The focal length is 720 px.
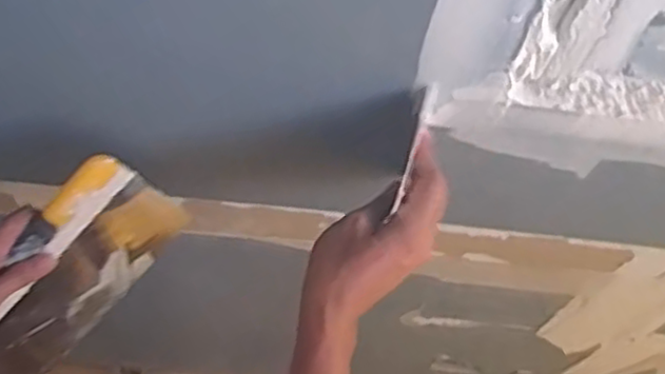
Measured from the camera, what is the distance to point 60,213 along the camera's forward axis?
624 millimetres

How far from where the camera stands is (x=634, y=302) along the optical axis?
963mm

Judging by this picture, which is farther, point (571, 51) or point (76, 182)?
point (76, 182)

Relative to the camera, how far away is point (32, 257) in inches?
24.65

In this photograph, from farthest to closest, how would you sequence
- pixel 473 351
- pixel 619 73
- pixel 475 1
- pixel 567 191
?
pixel 473 351 > pixel 567 191 > pixel 619 73 > pixel 475 1

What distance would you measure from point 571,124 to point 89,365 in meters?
1.18

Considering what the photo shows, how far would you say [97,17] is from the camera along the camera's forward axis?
0.66 metres

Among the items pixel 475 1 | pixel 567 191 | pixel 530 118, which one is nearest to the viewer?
pixel 475 1

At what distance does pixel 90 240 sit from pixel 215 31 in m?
0.23

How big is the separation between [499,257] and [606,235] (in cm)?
13.5

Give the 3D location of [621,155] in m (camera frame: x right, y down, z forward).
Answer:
(0.258, -0.028, 0.648)

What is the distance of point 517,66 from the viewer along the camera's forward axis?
0.56 meters

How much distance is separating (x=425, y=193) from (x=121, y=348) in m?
1.09

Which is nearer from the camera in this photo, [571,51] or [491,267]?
[571,51]

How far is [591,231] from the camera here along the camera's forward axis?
2.557ft

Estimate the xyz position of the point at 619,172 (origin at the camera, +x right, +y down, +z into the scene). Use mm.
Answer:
(266, -14, 673)

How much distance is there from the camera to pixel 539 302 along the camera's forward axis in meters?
1.00

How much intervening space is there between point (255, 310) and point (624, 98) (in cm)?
103.2

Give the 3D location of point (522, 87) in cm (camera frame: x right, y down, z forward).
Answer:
(15.2, -7.9, 58.1)

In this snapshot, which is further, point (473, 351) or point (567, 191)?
point (473, 351)

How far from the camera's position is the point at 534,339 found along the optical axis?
114.3 centimetres

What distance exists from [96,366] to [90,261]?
2.948ft

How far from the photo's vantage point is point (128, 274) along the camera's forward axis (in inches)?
27.16
